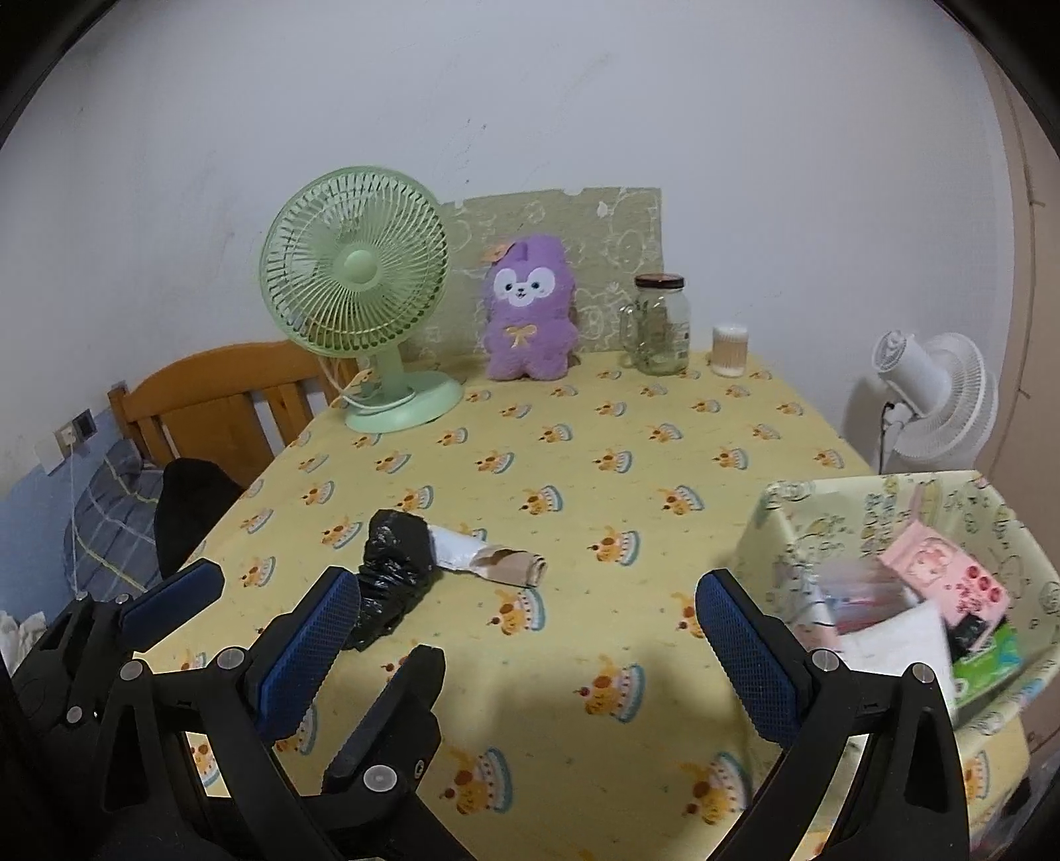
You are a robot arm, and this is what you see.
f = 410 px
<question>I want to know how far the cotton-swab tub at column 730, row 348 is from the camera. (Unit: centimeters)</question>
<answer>52.1 centimeters</answer>
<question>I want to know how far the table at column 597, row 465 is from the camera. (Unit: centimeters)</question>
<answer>38.2 centimeters</answer>
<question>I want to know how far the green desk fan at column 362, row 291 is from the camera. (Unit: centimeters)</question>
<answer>36.9 centimeters</answer>
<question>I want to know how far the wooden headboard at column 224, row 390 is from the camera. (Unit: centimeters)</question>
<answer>72.3 centimeters</answer>
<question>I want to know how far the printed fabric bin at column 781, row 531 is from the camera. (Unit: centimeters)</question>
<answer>14.8 centimeters</answer>
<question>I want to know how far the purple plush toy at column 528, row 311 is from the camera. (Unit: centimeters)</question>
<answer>54.5 centimeters</answer>
